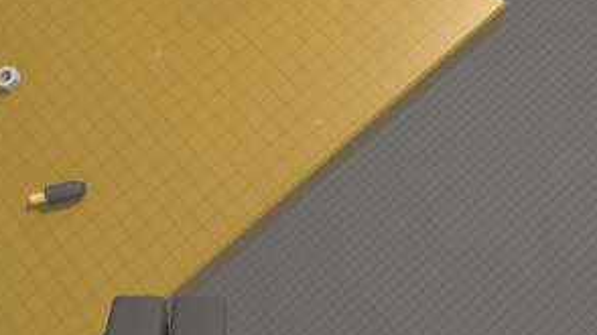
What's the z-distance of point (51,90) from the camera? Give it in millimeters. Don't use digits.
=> Three hundred sixty-seven millimetres
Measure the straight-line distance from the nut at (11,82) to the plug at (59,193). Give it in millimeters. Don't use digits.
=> Eighty-five millimetres
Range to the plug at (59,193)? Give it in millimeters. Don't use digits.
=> Three hundred thirty-four millimetres
